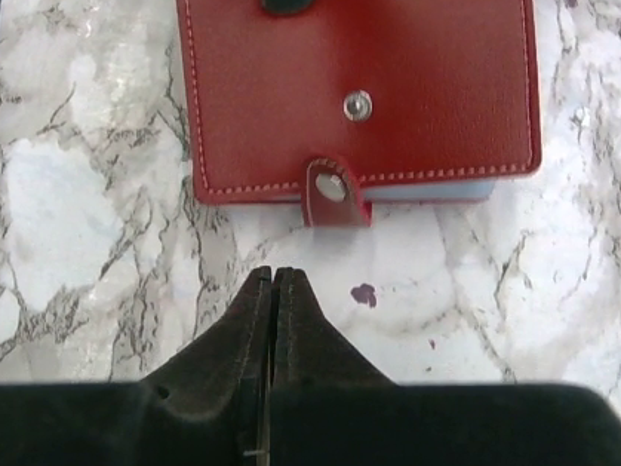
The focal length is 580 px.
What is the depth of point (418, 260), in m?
0.209
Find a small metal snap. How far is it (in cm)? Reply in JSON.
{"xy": [357, 106], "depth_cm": 17.4}
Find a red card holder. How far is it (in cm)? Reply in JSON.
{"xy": [392, 92], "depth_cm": 17.3}
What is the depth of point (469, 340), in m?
0.209
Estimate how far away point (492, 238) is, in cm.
21.2
